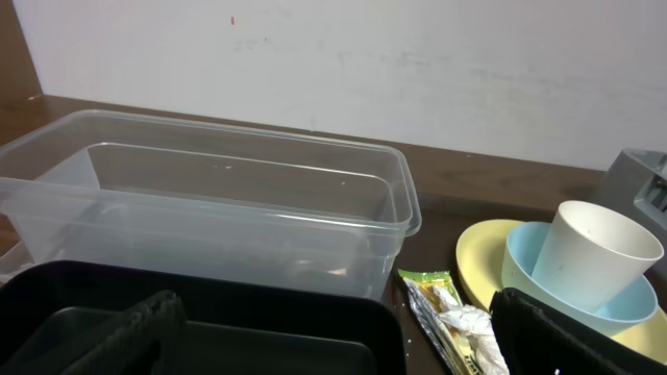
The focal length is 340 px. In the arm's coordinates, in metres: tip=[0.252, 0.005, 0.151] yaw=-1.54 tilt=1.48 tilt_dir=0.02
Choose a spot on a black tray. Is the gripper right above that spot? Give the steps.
Black tray: pixel (263, 329)
Going straight down, the gripper lands: below the image
Offset right in the image: about -0.034 m
Offset up in the image: about 0.103 m
Image right, in the arm's axes = (cos(yaw), sin(yaw)) = (cos(-1.54), sin(-1.54)) = (0.031, -1.000)
Image up, in the arm's axes = (-sin(yaw), cos(yaw)) = (1.000, 0.031)
Move = offset right * image right + offset up * image up = -0.034 * (0.031, -1.000) + 0.103 * (1.000, 0.031) = (0.102, 0.037) m
Goal = tip + move = (0.252, 0.005) + (0.102, 0.037) = (0.354, 0.042) m
Length of the move = sqrt(0.102^2 + 0.037^2) = 0.109 m
Lined up (within 0.02 m)? 0.109 >= 0.02, so no
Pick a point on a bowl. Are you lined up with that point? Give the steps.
Bowl: pixel (631, 307)
Going straight down, the gripper lands: below the image
Offset right in the image: about 0.260 m
Offset up in the image: about 0.121 m
Image right, in the arm's axes = (cos(yaw), sin(yaw)) = (cos(-1.54), sin(-1.54)) = (0.031, -1.000)
Image up, in the arm's axes = (-sin(yaw), cos(yaw)) = (1.000, 0.031)
Move = offset right * image right + offset up * image up = 0.260 * (0.031, -1.000) + 0.121 * (1.000, 0.031) = (0.129, -0.256) m
Goal = tip + move = (0.252, 0.005) + (0.129, -0.256) = (0.381, -0.251) m
Length of the move = sqrt(0.129^2 + (-0.256)^2) = 0.287 m
Lined up (within 0.02 m)? 0.287 >= 0.02, so no
